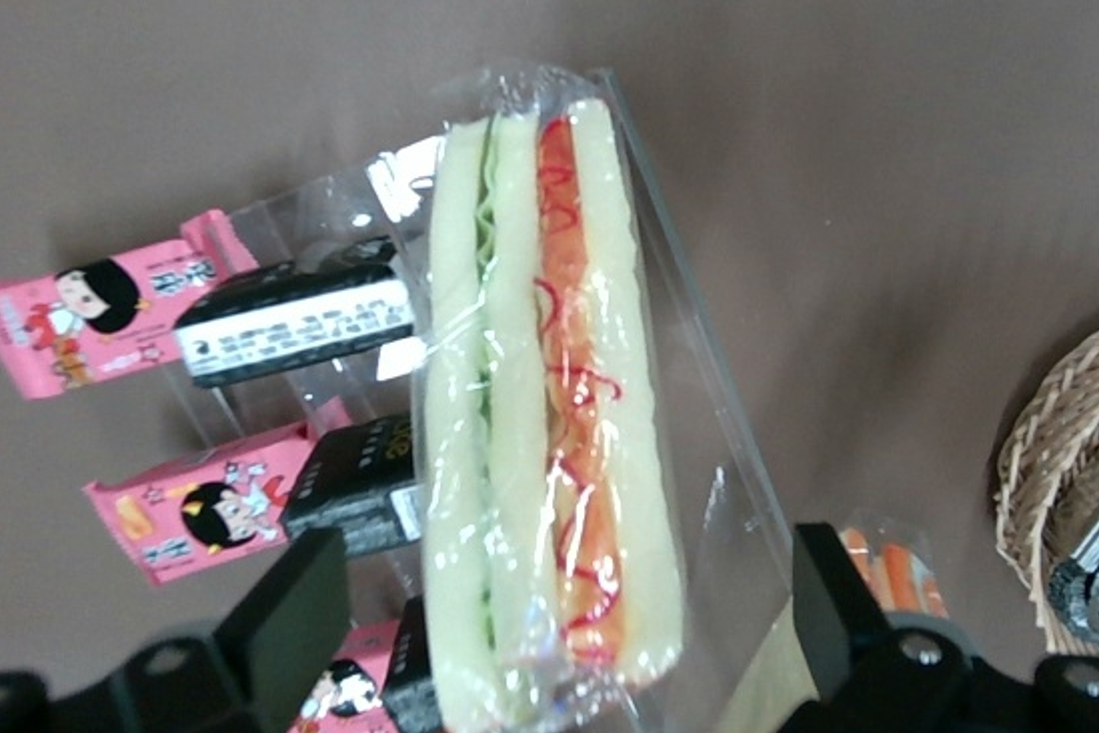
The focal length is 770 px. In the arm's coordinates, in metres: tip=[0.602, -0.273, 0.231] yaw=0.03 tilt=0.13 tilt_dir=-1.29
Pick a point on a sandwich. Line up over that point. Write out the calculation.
Sandwich: at (551, 427)
Spot straight below the gripper: (577, 531)
Error right in the picture ≈ -0.006 m
Error up in the picture ≈ 0.014 m
Picture right, in the arm's axes = (cos(yaw), sin(yaw)) = (cos(0.03), sin(0.03)) = (1.000, 0.030)
Picture up, in the arm's axes = (-sin(yaw), cos(yaw)) = (-0.030, 1.000)
Move = error right · picture right + error up · picture up = -0.006 · (1.000, 0.030) + 0.014 · (-0.030, 1.000) = (-0.006, 0.014) m
Target = tip + move = (0.602, -0.273) + (-0.006, 0.014) = (0.596, -0.259) m
Distance to move = √((-0.006)² + 0.014²) = 0.015 m
Lined up before moving (within 0.02 m)? 0.015 < 0.02, so yes
